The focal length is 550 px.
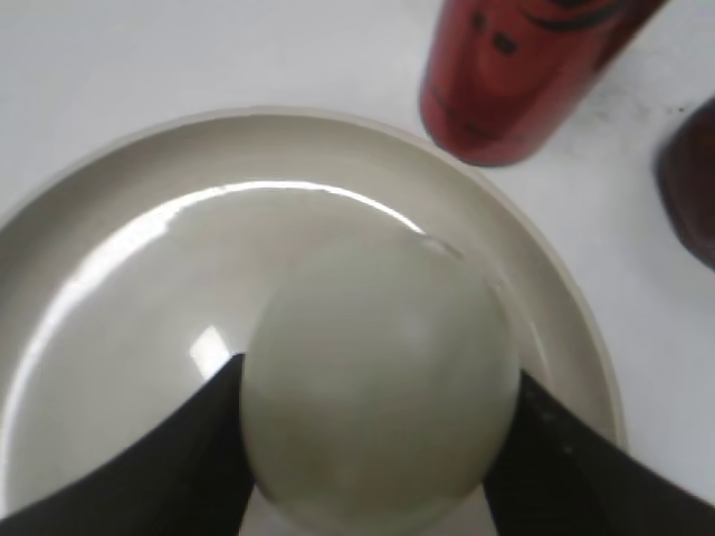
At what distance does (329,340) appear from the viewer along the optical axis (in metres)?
0.091

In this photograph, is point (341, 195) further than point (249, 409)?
Yes

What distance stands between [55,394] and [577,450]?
0.145m

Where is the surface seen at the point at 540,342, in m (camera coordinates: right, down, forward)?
(0.055, 0.027, 0.168)

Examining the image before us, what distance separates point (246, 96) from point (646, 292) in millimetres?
156

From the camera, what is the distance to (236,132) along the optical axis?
0.165 metres

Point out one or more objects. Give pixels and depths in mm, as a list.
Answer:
- egg (381, 385): 89 mm
- plate (101, 213): 168 mm

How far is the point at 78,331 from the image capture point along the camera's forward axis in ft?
0.541

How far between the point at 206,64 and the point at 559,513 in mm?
185

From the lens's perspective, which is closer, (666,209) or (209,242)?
(209,242)

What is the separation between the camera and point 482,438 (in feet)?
0.310

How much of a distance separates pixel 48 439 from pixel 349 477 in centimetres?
11.2

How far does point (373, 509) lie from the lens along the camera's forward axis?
0.090 m

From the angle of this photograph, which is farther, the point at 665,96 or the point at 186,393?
the point at 665,96

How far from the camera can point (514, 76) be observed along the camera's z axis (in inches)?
5.71

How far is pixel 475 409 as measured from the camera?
0.306 feet

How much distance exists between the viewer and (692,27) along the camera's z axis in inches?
8.38

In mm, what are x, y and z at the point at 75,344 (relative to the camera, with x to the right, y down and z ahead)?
(-85, 27, 164)
